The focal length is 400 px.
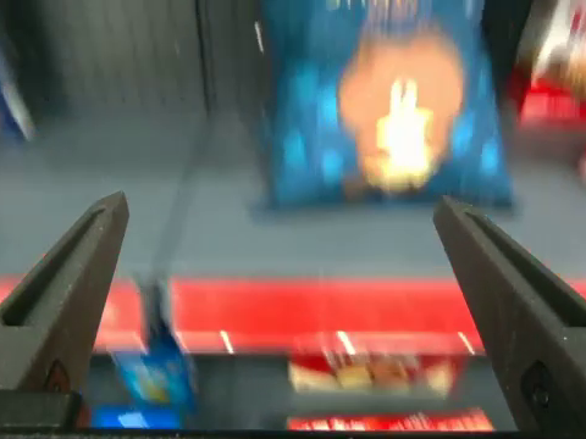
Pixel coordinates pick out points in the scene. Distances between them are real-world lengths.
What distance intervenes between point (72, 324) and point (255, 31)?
435mm

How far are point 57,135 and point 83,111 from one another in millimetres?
61

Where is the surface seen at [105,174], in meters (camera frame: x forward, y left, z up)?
(0.366, 0.180, 0.043)

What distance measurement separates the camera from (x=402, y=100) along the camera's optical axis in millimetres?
286

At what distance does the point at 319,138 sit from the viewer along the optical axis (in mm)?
294

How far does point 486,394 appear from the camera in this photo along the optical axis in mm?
653

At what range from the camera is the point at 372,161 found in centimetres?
29.6

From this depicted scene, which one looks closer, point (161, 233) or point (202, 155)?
point (161, 233)

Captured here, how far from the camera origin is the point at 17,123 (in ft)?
1.35

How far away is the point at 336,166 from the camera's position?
0.29 meters

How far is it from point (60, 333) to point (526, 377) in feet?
0.31

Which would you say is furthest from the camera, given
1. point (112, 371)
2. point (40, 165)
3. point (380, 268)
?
point (112, 371)

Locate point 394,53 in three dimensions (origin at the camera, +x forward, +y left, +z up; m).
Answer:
(0.285, -0.071, 0.117)

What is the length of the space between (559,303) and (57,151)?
1.478 ft

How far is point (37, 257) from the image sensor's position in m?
0.27

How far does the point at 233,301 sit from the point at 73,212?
16.5 centimetres

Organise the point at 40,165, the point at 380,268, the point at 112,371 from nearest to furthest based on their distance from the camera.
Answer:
the point at 380,268
the point at 40,165
the point at 112,371

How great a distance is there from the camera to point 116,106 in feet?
1.57

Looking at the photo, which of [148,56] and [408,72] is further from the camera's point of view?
[148,56]

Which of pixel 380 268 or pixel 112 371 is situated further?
pixel 112 371

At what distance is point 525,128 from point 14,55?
23.23 inches

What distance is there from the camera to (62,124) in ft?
1.51

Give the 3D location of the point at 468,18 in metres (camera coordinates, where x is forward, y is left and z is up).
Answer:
(0.297, -0.126, 0.145)
